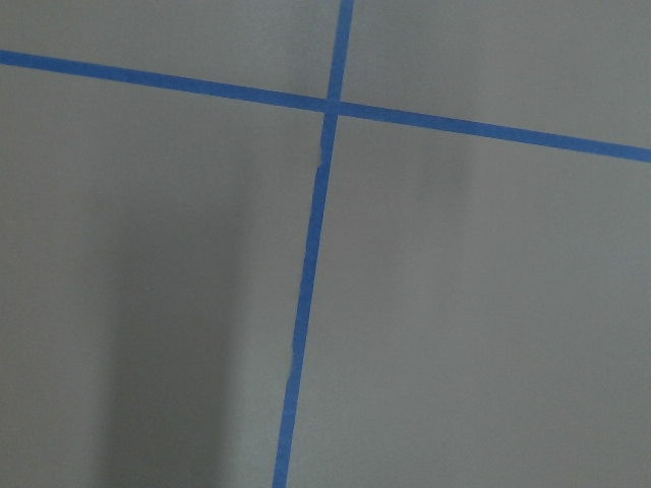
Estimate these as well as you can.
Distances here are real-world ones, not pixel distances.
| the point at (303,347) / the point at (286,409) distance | 47 mm |
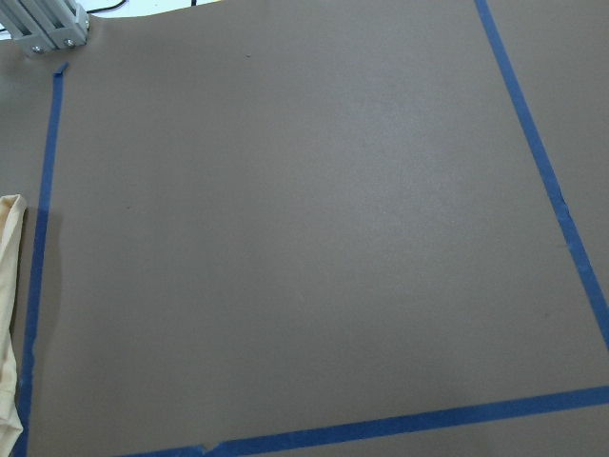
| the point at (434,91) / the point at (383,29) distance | 83 mm |
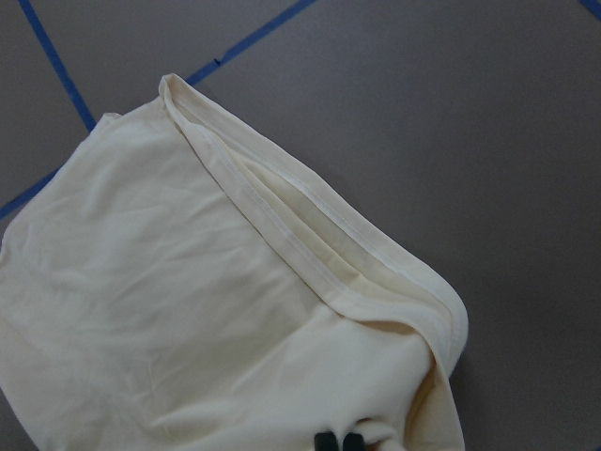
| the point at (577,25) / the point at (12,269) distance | 491 mm |
